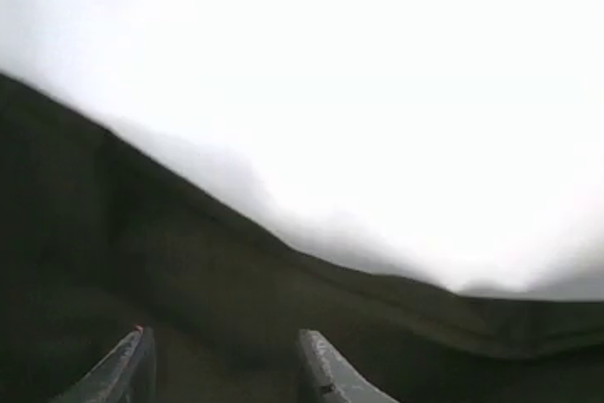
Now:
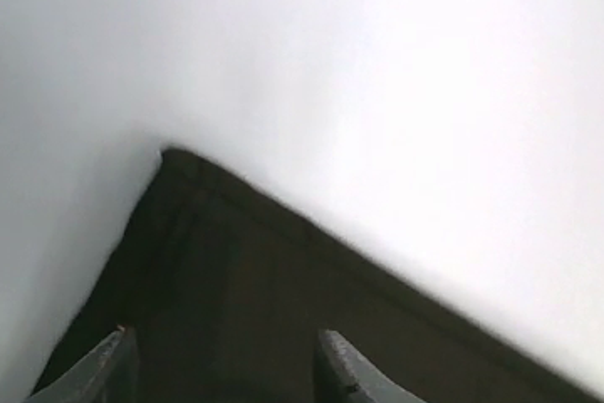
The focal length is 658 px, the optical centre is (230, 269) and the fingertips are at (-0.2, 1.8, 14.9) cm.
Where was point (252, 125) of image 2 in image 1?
[32, 27]
